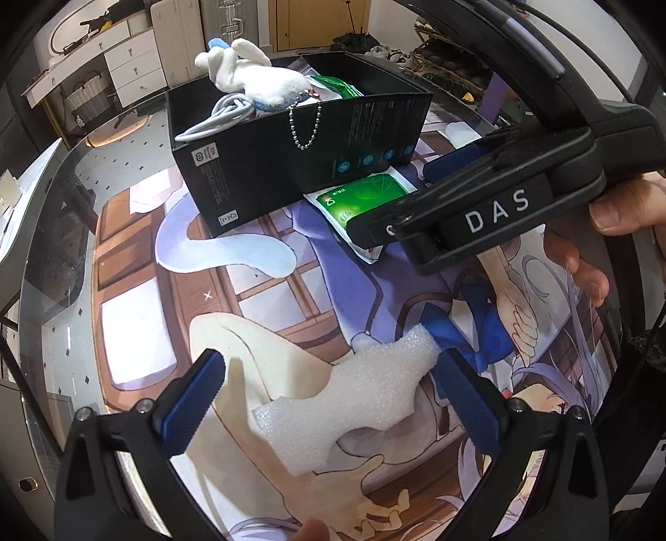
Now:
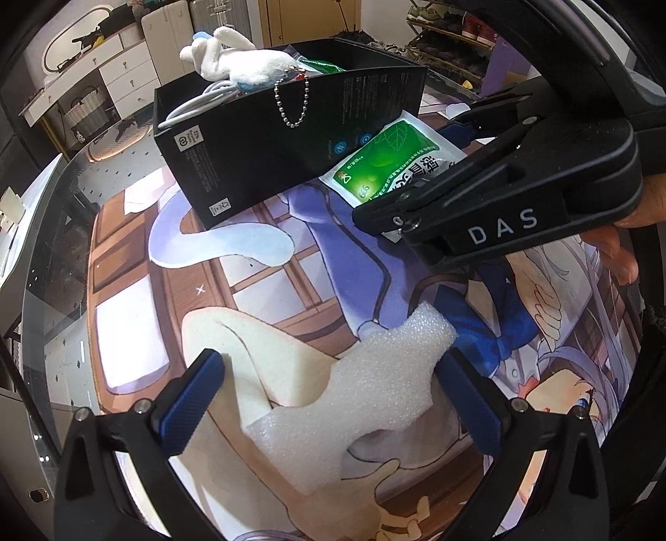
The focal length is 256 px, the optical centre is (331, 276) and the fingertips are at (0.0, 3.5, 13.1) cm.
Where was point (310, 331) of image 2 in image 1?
[308, 339]
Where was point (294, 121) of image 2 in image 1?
[304, 143]
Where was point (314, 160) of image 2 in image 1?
[319, 178]
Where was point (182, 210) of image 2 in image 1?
[190, 215]
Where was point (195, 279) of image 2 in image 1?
[203, 285]
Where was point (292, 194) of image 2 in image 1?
[296, 209]
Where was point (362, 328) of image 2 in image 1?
[355, 339]
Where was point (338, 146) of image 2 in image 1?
[341, 165]
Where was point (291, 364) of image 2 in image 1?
[292, 367]
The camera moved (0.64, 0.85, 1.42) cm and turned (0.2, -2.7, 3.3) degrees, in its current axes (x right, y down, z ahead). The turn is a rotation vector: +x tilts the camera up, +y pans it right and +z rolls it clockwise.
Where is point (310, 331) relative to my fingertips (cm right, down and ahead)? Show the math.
Same point in image 1: (308, 339)
Lens distortion: small
Without the rotation = (308, 339) rotated by (-0.2, 2.7, -3.3) degrees = (324, 341)
Parallax in x = 324 - 310 = 14 px
Pixels from centre = 324 - 331 = -7 px
Depth = (focal length * move right - pixels from centre * move ahead) / parallax = (256 * 0.64 - (-7) * 1.42) / 14 = (163.84 - (-9.94)) / 14 = 173.78 / 14 = 12.4 cm
Right of the camera = (x - centre x) * depth / focal length = (310 - 331) * 12.4 / 256 = -1.0 cm
Down from the camera = (y - centre y) * depth / focal length = (331 - 276) * 12.4 / 256 = 2.7 cm
Offset = (right, down, depth) - fingertips = (-1.0, 2.7, 12.4) - (0.0, 3.5, 13.1) = (-1.0, -0.8, -0.7) cm
Would closing now pinch that exact spot? yes
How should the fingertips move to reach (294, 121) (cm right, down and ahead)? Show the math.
Same point in image 1: (304, 143)
Lens distortion: too large to triangulate
Depth by eye ~ 12.0 cm
Right of the camera ~ -2.1 cm
Down from the camera ~ -8.5 cm
Offset = (right, down, depth) - fingertips = (-2.1, -8.5, 12.0) - (0.0, 3.5, 13.1) = (-2.1, -12.0, -1.1) cm
Would closing now pinch that exact spot? no
